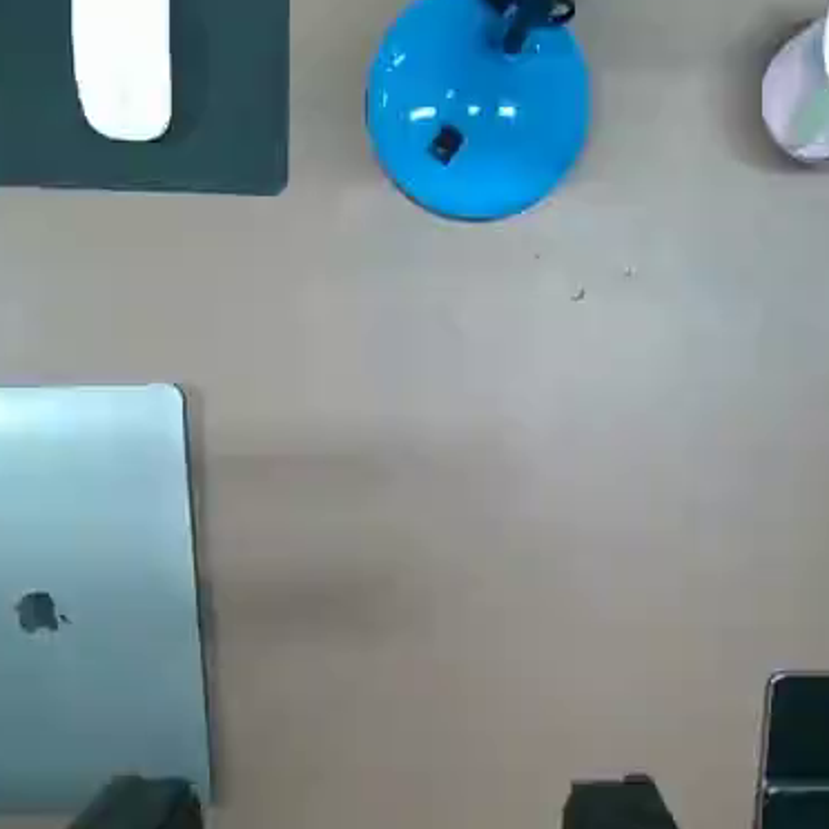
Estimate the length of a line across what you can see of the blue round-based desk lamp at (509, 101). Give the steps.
Physical span ~ 13.7 cm
Opposite edges: (366, 101), (589, 101)
Apparent span = 589 - 366 = 223 px
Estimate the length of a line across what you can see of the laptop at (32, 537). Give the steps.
Physical span ~ 29.9 cm
Opposite edges: (23, 387), (51, 810)
Apparent span = sqrt((51 - 23)**2 + (810 - 387)**2) = 424 px
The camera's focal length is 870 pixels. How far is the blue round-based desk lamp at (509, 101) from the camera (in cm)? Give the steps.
Depth = focal length * physical span / apparent span = 870 * 13.7 / 223 = 53.4 cm
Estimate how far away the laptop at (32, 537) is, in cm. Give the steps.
Depth = focal length * physical span / apparent span = 870 * 29.9 / 424 = 61.4 cm
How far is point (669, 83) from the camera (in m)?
0.54
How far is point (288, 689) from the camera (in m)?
0.60
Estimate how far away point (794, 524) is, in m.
0.59
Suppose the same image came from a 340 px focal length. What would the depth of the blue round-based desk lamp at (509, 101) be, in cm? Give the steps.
Depth = focal length * physical span / apparent span = 340 * 13.7 / 223 = 20.9 cm
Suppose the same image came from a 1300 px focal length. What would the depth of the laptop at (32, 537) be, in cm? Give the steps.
Depth = focal length * physical span / apparent span = 1300 * 29.9 / 424 = 91.7 cm
